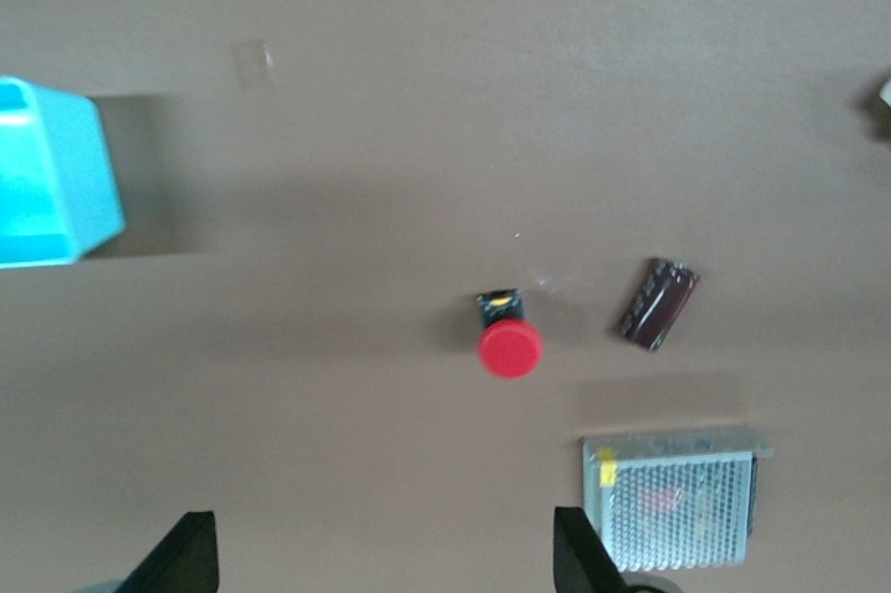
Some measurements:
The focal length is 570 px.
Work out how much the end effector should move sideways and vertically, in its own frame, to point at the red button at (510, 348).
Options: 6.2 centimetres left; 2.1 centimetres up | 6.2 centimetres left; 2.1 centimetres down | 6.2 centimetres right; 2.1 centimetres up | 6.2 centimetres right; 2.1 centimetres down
6.2 centimetres right; 2.1 centimetres up
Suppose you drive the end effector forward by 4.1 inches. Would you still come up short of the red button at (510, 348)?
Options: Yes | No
Yes
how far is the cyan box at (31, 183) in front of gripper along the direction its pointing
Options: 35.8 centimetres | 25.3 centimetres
25.3 centimetres
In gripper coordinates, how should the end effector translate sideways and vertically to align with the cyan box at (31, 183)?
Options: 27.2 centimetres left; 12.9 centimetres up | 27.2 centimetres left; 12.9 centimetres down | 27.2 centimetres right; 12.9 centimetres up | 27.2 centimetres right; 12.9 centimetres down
27.2 centimetres left; 12.9 centimetres up
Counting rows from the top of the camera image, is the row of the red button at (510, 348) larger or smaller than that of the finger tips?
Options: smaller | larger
smaller
